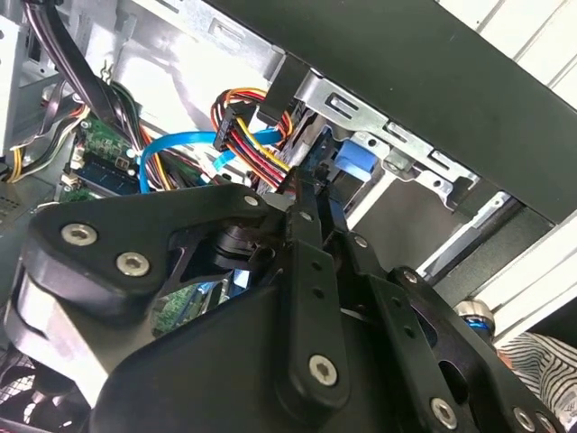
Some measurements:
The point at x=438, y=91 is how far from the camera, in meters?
0.122 m

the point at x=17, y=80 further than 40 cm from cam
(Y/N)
N

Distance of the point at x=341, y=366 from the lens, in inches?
2.6 in

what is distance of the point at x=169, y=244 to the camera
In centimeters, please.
8.0 cm

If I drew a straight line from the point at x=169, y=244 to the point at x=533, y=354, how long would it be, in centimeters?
82.2 cm

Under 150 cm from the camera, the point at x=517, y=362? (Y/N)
Y

